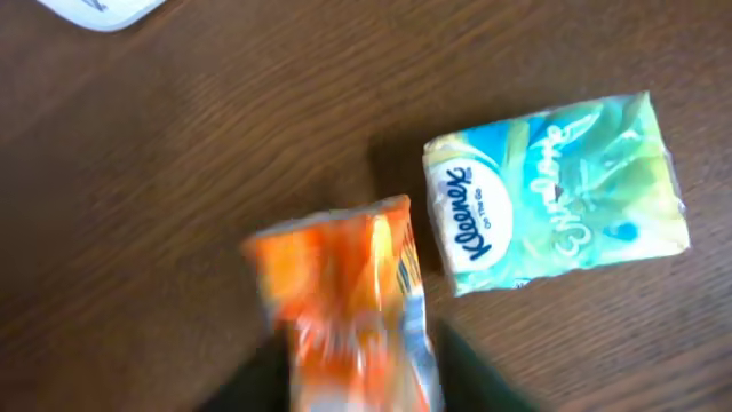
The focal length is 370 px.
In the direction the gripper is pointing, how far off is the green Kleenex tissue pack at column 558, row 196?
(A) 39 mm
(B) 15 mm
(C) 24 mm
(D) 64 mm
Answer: (A)
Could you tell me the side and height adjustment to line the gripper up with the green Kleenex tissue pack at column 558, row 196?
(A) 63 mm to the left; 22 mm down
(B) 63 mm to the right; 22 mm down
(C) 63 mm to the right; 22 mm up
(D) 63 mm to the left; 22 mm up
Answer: (C)
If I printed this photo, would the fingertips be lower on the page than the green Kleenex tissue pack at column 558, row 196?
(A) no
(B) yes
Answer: (B)
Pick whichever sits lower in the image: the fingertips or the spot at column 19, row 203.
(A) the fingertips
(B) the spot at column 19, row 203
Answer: (A)
